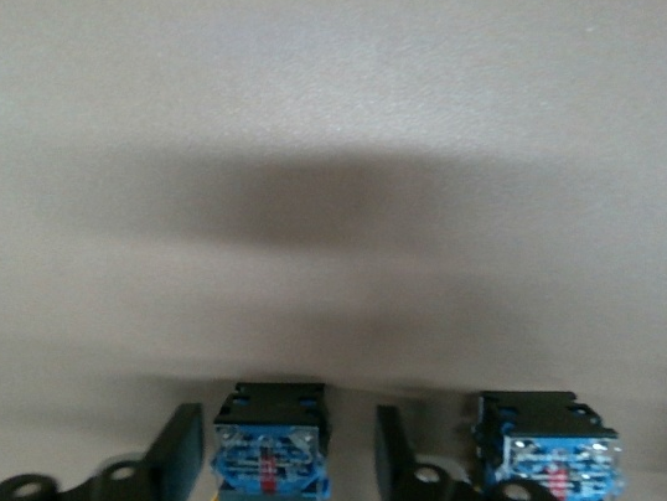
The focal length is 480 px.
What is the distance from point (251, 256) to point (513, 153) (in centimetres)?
9.1

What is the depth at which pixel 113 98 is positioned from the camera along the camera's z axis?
0.506ft

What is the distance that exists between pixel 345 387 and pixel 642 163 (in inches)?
4.77

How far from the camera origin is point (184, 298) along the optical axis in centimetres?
16.7

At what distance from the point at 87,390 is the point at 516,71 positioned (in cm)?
18.5

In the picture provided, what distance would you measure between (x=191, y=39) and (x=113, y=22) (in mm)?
26

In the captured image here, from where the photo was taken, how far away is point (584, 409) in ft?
0.51

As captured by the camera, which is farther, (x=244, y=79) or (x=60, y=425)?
(x=60, y=425)

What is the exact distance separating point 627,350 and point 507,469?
60mm

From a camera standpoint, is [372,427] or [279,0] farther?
[372,427]

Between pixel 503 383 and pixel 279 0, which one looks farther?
pixel 503 383

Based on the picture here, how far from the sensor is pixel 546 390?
167 millimetres

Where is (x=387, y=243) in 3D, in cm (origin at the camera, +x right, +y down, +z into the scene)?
(1.8, -0.2, 16.0)

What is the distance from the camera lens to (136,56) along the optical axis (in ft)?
0.50

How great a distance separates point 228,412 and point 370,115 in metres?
0.10

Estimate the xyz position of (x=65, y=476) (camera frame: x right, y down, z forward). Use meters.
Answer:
(-0.106, 0.089, 0.184)

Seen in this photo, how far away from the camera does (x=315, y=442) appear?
0.15 metres

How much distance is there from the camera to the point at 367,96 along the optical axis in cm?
15.0

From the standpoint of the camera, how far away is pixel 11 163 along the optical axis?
16.0cm

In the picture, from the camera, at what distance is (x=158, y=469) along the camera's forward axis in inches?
4.60

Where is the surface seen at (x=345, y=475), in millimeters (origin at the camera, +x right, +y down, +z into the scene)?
(4, 84, 178)
